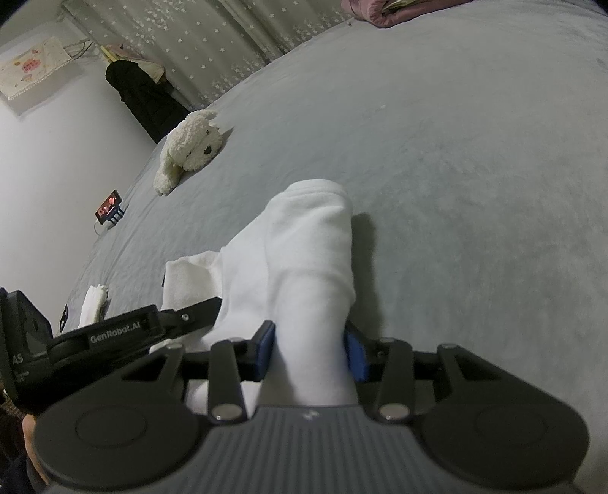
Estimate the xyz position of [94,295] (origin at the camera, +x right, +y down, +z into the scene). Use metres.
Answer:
(-0.450, 0.072, 0.459)

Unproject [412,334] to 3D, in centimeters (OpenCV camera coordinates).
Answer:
(5.7, 4.1, 14.7)

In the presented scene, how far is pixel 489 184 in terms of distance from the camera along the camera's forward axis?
6.57 inches

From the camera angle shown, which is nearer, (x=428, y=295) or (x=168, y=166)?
(x=428, y=295)

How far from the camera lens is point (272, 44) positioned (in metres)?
1.81

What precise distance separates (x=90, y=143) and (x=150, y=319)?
236.2 centimetres

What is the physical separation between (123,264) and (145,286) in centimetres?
23.5

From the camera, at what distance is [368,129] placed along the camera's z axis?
29.3 centimetres

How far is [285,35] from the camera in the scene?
175.6 centimetres

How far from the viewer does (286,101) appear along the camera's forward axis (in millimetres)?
540

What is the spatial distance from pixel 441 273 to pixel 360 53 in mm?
600

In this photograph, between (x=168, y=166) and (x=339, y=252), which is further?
(x=168, y=166)

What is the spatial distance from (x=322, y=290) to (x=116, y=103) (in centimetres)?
289.0

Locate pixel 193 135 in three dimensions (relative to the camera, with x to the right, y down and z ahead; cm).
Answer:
(-26.0, -28.1, 54.9)

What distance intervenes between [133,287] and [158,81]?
255.3 centimetres

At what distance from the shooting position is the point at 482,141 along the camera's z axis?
0.19 metres

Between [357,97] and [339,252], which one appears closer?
[339,252]

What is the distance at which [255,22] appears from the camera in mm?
1636

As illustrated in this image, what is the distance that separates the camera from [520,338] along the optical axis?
10.9 centimetres

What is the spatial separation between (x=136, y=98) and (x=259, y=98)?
83.28 inches

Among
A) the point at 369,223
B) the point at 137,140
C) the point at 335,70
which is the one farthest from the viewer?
the point at 137,140

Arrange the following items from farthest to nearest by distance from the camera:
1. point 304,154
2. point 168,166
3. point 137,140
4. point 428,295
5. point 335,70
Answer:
point 137,140 > point 168,166 > point 335,70 > point 304,154 > point 428,295

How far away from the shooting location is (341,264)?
0.14 m
